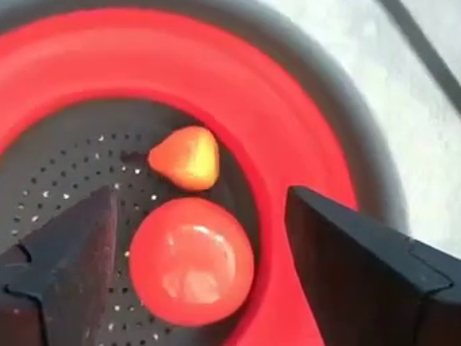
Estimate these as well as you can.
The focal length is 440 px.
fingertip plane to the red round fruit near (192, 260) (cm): 5.7
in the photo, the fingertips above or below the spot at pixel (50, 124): below
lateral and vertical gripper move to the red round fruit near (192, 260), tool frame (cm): left 0.1, then down 5.7
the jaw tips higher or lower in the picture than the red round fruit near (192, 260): higher
